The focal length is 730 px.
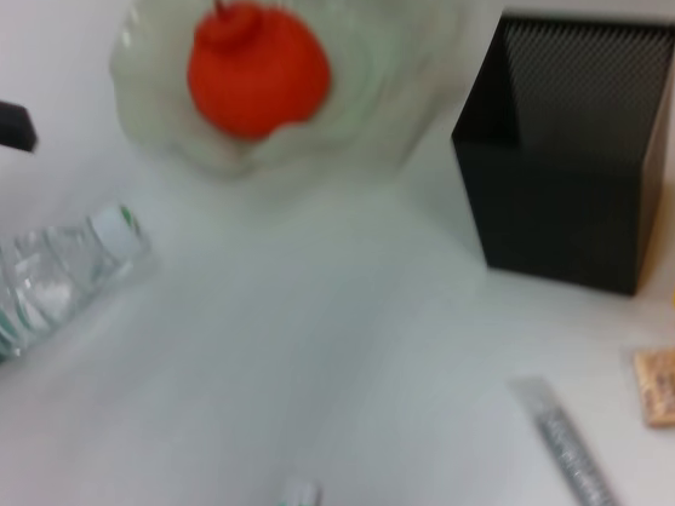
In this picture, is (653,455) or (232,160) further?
(232,160)

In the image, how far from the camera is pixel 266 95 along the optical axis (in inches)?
16.98

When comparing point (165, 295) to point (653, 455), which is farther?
point (165, 295)

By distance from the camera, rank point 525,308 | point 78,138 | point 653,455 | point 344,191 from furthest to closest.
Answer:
point 78,138 > point 344,191 > point 525,308 > point 653,455

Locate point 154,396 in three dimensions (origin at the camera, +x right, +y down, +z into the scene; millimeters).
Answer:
(-97, 76, 395)

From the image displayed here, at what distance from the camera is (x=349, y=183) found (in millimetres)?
427

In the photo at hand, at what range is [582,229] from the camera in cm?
30.6

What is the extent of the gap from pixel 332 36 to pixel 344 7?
23 mm

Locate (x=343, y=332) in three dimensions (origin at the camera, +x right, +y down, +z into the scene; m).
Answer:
(0.003, 0.041, 0.379)

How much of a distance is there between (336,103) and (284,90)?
0.135 ft

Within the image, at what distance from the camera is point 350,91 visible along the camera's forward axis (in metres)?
0.462

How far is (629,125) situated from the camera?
1.120 ft

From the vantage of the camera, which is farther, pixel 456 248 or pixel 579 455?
pixel 456 248

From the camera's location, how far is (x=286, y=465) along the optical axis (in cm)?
35.2

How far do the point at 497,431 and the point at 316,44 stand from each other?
254 millimetres

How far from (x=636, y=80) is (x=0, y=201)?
411 mm

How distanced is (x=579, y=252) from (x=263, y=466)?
0.179 metres

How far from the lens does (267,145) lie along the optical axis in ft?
1.267

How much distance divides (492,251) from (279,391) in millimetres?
128

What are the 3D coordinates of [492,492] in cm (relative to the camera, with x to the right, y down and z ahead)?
(6.7, 10.3, 31.7)

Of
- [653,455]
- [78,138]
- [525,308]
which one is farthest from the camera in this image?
[78,138]

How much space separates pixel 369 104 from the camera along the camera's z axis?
0.452 meters

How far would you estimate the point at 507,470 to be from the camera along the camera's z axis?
1.050 feet
